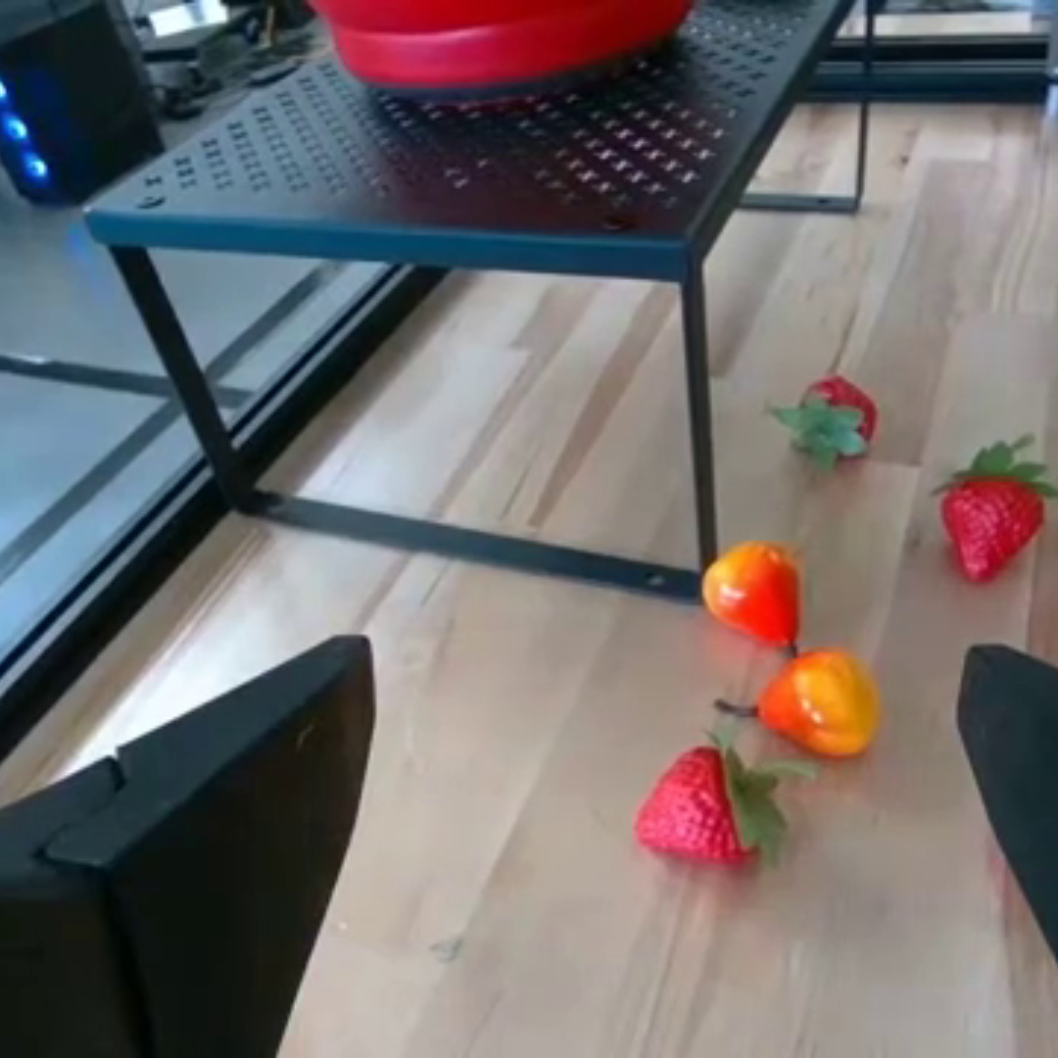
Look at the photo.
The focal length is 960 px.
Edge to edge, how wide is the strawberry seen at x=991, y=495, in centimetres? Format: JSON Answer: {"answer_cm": 4.0}
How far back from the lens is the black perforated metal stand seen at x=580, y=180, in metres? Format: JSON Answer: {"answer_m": 0.287}
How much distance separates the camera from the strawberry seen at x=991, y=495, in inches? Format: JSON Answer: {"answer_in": 12.7}
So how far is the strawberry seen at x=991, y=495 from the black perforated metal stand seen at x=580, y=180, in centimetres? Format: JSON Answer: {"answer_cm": 17.1}
